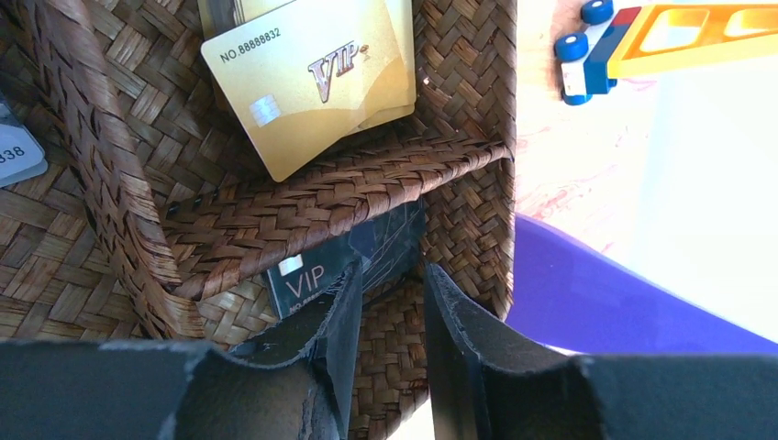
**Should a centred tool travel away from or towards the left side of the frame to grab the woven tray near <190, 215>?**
towards

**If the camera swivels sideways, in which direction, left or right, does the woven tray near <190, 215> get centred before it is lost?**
left

